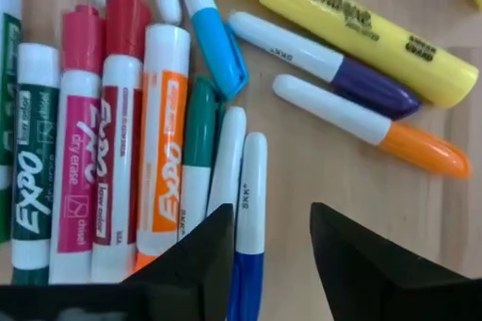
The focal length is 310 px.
Give the along-axis distance from the fingertip plane to the blue cap seen at (x=248, y=284). Give it in cm.
0.9
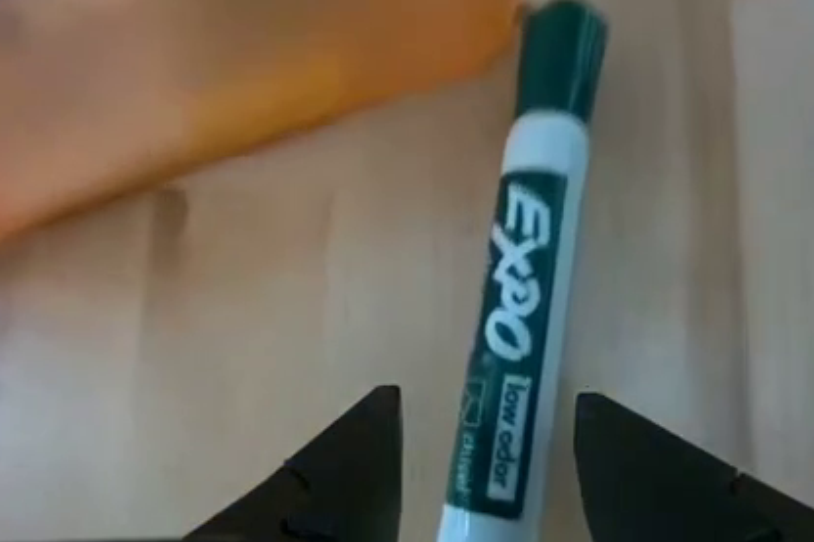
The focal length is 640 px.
Give the along-axis distance from the fingertip plane to the green cap seen at (x=560, y=63). Give it in cm.
4.1
